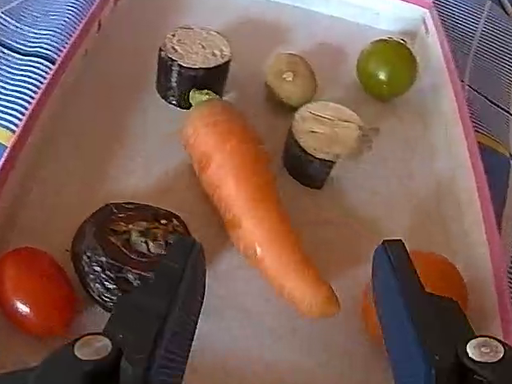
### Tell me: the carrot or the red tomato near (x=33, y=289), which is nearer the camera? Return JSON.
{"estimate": "red tomato"}

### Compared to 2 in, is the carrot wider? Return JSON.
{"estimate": false}

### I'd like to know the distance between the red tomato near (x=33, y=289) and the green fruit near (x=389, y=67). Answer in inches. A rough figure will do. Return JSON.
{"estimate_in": 8}

